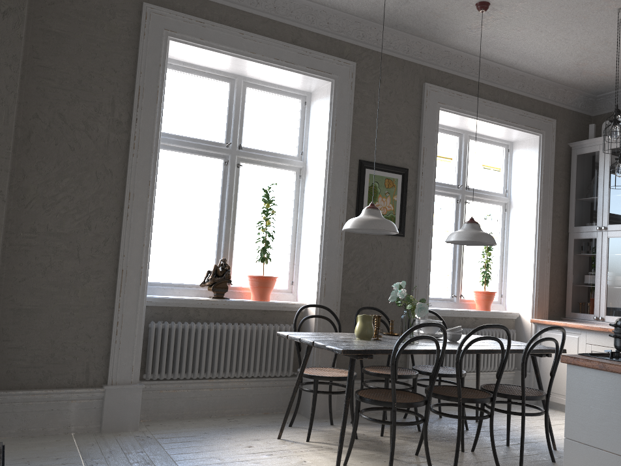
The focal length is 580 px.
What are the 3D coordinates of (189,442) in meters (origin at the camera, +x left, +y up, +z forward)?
(0.79, -1.36, 3.77)

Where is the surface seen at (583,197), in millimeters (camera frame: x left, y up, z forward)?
(-2861, 376, 5938)

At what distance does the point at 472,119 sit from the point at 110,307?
3.72 metres

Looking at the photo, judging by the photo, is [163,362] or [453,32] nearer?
[163,362]

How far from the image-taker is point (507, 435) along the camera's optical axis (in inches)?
161

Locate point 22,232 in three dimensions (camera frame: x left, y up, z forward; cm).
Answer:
(184, 0, 376)

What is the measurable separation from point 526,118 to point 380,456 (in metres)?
3.83

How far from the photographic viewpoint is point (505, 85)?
227 inches

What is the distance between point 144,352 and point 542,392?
9.34 feet

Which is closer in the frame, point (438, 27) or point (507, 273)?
point (438, 27)

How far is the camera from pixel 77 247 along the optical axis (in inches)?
154

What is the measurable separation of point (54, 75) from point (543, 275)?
4805 mm

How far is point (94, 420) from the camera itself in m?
3.90

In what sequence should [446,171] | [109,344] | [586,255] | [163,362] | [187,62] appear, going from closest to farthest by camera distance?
[109,344] < [163,362] < [187,62] < [586,255] < [446,171]

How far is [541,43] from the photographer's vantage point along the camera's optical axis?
16.4 ft

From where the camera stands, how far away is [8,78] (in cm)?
358

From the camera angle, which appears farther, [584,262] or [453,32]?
[584,262]

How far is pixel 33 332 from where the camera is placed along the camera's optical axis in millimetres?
3770

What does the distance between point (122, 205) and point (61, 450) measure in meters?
1.60

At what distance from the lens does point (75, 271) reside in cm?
390

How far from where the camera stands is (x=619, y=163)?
4.49 metres

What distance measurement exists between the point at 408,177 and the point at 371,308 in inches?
49.6

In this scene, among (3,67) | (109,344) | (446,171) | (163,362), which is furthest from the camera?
(446,171)
